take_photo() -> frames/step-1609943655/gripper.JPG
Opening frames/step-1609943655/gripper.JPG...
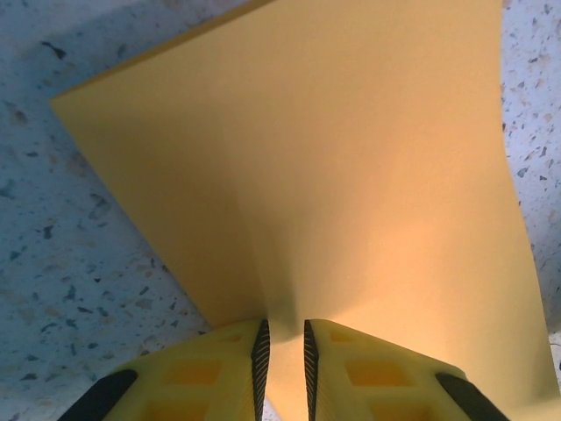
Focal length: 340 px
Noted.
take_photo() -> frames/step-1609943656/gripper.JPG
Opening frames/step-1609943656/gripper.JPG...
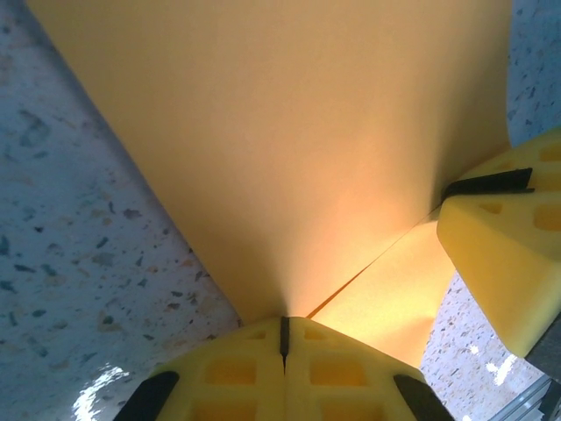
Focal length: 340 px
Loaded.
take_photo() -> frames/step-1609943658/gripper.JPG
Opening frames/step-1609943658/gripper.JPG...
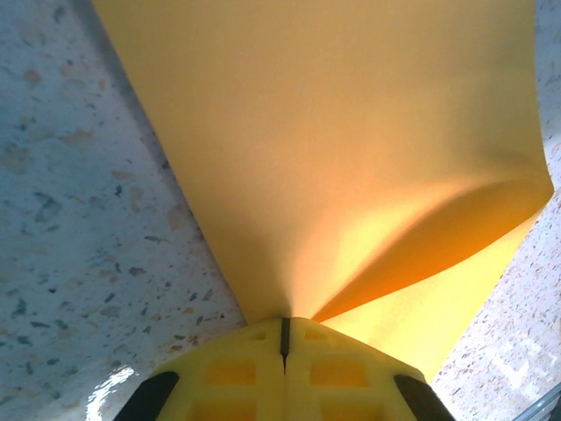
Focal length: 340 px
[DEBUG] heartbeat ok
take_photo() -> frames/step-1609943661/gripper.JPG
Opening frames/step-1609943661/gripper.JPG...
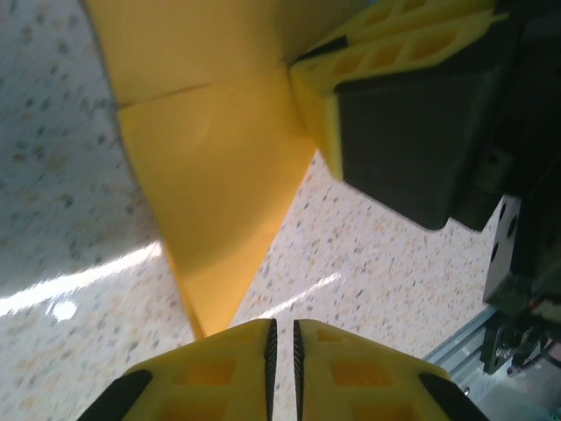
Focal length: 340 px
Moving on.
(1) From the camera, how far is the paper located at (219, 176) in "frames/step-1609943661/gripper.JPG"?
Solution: 12.0 cm
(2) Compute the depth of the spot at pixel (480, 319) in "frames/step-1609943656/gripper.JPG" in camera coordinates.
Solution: 15.9 cm
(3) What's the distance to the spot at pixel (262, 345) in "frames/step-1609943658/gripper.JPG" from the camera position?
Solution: 7.4 cm
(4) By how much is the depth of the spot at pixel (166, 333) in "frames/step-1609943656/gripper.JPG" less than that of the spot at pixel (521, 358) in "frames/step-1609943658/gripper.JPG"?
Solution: 12.2 cm
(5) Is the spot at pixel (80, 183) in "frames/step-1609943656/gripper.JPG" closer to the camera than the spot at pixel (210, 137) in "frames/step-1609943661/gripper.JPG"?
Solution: yes
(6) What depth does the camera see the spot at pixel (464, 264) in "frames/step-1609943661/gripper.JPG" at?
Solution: 24.2 cm
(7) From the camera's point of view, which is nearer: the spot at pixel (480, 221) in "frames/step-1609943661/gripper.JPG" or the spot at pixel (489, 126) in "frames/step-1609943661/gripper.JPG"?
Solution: the spot at pixel (489, 126) in "frames/step-1609943661/gripper.JPG"
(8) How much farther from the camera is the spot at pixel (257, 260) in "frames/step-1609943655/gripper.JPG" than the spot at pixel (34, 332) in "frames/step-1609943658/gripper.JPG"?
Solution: 2.1 cm
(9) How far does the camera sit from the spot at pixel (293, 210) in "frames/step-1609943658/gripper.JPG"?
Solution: 7.8 cm
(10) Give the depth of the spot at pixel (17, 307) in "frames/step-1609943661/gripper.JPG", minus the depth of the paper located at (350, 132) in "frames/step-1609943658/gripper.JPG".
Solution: 2.4 cm
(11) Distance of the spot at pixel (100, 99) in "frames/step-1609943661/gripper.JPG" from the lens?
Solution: 9.4 cm
